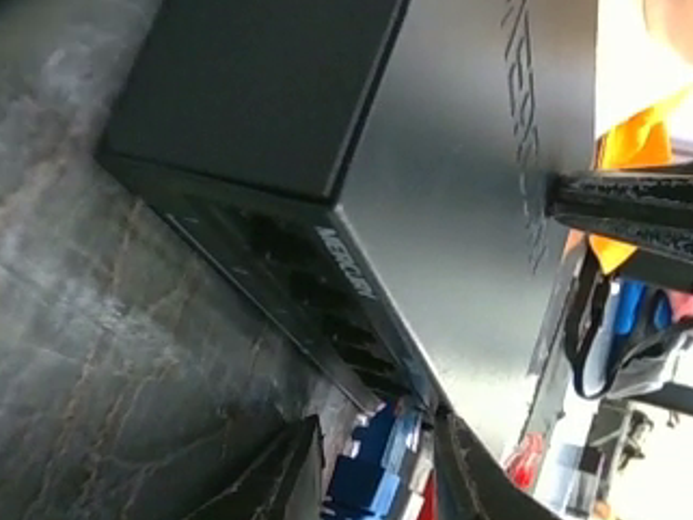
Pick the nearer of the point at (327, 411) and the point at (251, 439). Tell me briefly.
The point at (251, 439) is closer.
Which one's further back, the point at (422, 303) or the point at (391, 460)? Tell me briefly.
The point at (391, 460) is the farther one.
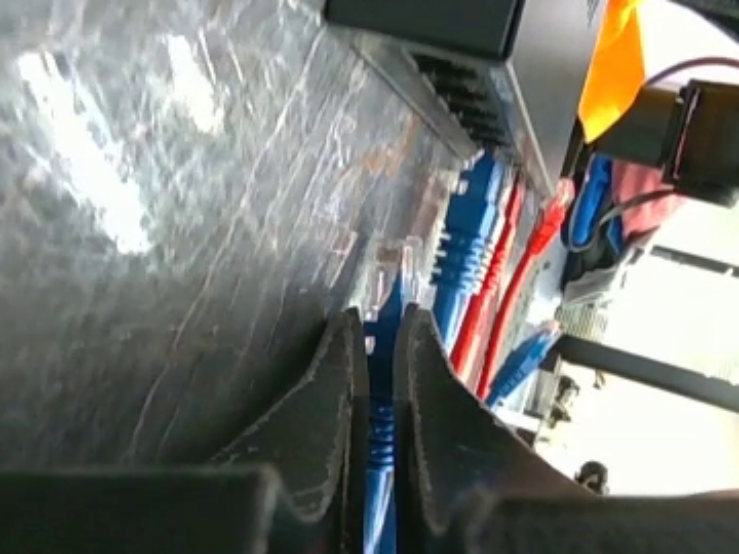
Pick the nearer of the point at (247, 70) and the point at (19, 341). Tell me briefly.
The point at (19, 341) is closer.
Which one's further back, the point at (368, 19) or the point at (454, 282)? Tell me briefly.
The point at (454, 282) is the farther one.
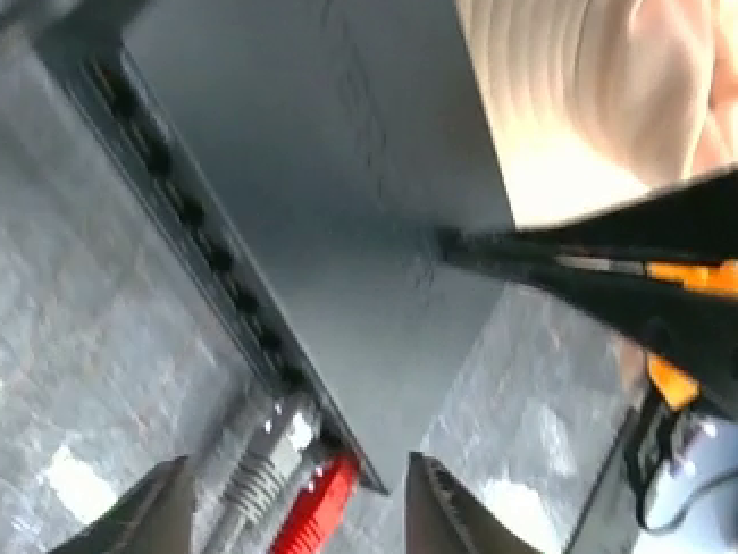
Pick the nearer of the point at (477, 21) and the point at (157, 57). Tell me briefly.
The point at (157, 57) is closer.
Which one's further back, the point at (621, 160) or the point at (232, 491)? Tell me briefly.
The point at (621, 160) is the farther one.
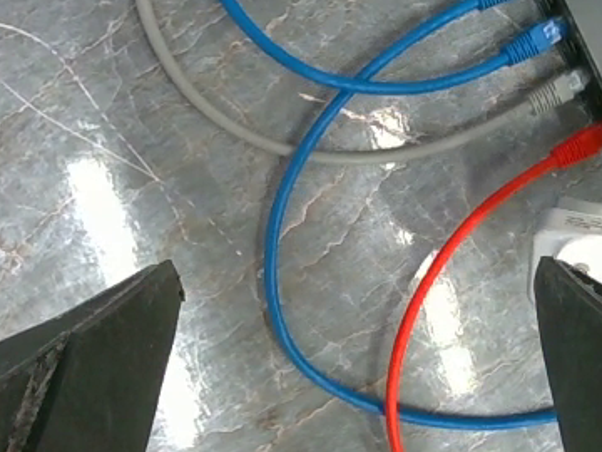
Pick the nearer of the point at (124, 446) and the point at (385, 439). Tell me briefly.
The point at (124, 446) is closer.
